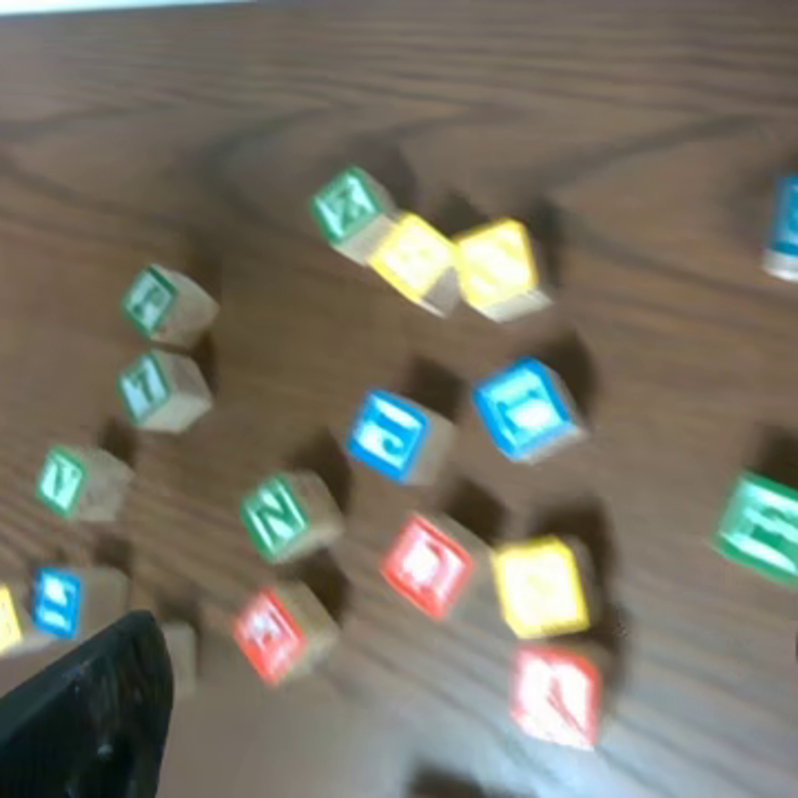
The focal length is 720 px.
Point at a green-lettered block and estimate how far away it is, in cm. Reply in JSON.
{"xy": [772, 530], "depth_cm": 24.8}
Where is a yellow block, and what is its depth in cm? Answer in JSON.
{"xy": [537, 566], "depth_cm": 27.7}
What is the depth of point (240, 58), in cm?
41.0
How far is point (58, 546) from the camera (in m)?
0.41
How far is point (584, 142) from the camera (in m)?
0.32
